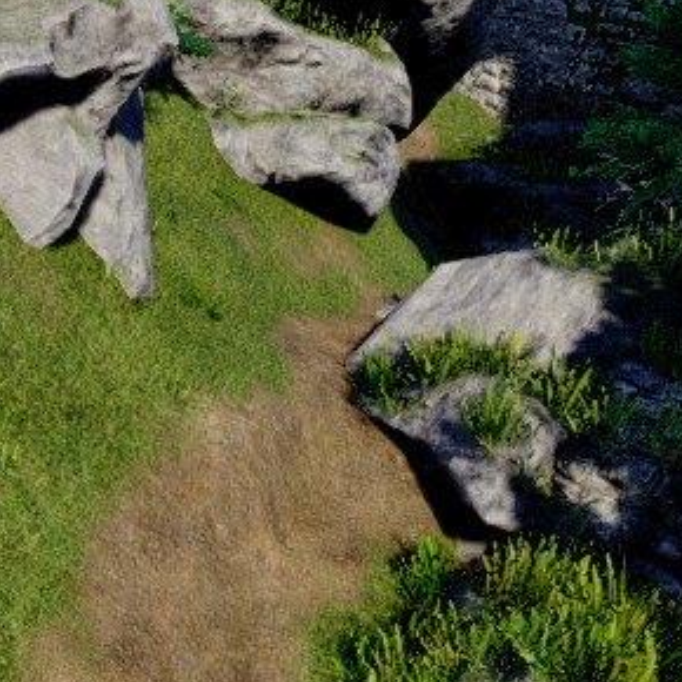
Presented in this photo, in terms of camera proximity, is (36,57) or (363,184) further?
(363,184)

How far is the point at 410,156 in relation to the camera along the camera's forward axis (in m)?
21.5

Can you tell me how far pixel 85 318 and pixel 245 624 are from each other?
322 centimetres

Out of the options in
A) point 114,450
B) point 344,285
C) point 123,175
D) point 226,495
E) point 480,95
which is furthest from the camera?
point 480,95

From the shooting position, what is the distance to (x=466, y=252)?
1938cm

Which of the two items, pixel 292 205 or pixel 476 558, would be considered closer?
pixel 476 558

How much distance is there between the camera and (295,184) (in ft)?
42.9

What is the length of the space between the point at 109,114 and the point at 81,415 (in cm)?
316

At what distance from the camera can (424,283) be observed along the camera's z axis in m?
10.6

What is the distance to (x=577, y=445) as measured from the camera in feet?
26.2

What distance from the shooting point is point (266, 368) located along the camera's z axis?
8.60 meters

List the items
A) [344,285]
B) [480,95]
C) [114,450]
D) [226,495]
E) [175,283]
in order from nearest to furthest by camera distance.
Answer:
[114,450], [226,495], [175,283], [344,285], [480,95]

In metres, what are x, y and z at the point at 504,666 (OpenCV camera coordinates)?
(1.40, 2.79, 6.16)

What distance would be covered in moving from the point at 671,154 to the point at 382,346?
7.93 meters

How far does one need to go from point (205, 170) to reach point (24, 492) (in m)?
7.19

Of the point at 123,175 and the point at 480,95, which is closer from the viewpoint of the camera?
the point at 123,175

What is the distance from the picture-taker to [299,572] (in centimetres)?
710

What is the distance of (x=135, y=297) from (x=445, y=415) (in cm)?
364

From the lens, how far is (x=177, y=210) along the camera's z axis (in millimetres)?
10362

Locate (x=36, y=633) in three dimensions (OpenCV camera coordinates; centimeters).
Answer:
(-207, 202, 511)

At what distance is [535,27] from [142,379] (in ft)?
68.2

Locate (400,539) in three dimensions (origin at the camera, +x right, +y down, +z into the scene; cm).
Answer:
(68, 222, 814)

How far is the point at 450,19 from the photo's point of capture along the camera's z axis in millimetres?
15601
